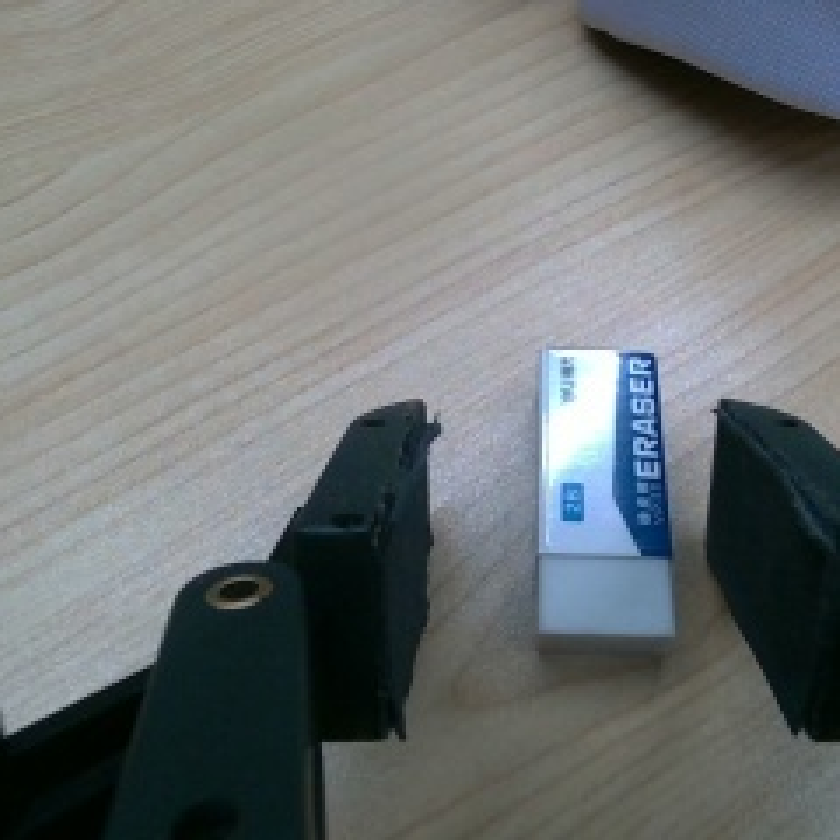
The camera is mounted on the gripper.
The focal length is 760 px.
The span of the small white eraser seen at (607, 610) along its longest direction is 4.3 cm.
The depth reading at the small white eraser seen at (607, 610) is 9.7 cm.
